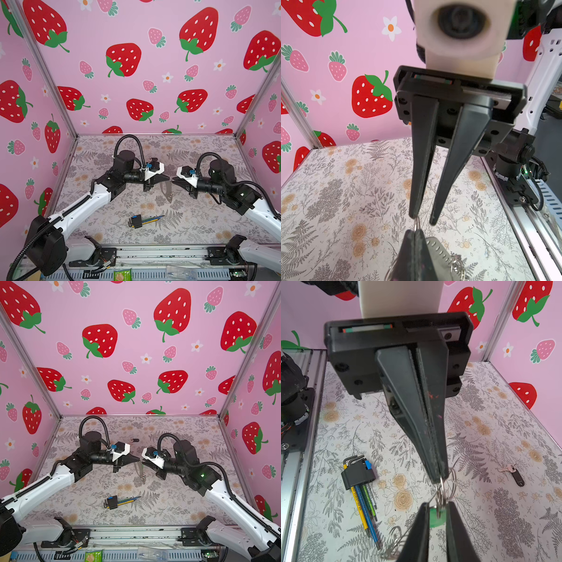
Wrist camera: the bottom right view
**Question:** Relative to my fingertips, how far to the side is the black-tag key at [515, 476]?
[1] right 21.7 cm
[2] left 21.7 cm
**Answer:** 1

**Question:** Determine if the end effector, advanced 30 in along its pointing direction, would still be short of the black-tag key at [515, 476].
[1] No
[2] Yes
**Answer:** 1

